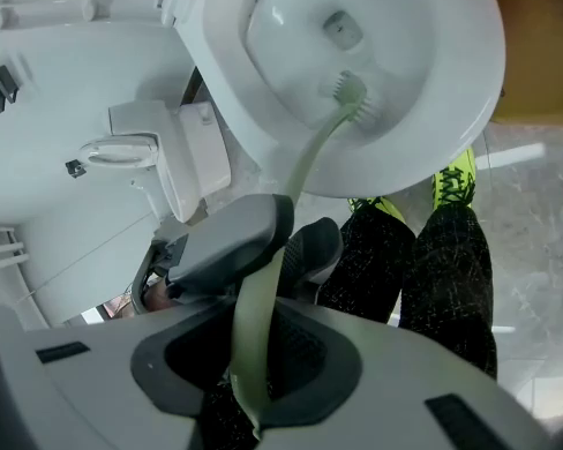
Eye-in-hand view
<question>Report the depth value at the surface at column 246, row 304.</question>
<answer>Approximately 89 millimeters.</answer>
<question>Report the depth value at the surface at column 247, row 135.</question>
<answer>Approximately 221 millimeters.</answer>
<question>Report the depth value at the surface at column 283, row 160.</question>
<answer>Approximately 202 millimeters.</answer>
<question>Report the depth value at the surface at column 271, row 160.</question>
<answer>Approximately 214 millimeters.</answer>
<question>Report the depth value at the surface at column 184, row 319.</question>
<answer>Approximately 68 millimeters.</answer>
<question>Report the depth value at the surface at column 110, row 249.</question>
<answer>Approximately 2016 millimeters.</answer>
